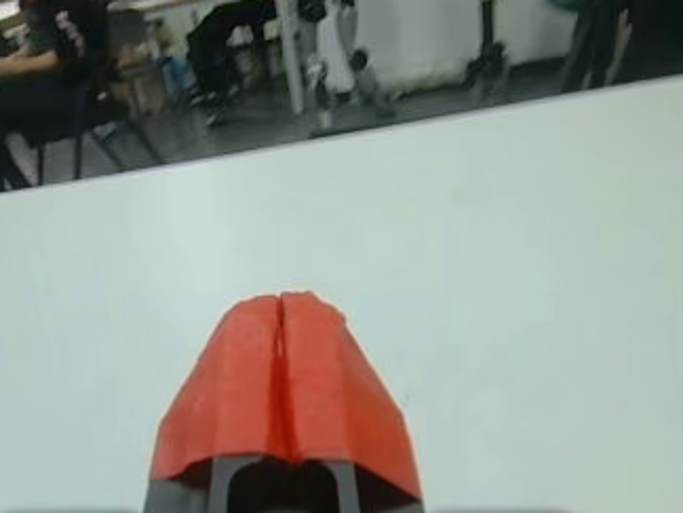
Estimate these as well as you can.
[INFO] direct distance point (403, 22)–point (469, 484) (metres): 3.388
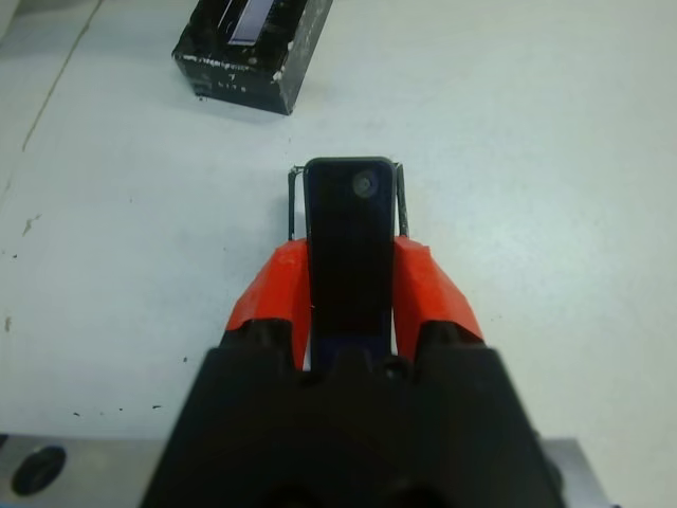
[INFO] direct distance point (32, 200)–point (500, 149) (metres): 0.234
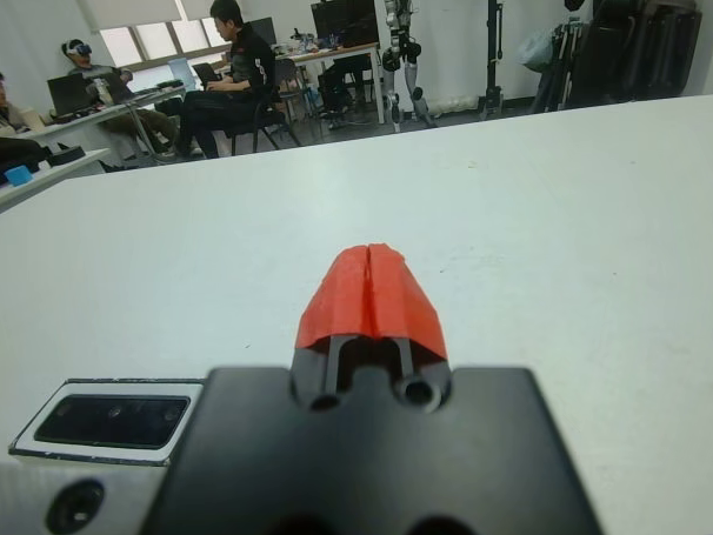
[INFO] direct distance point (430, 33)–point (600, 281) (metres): 3.383
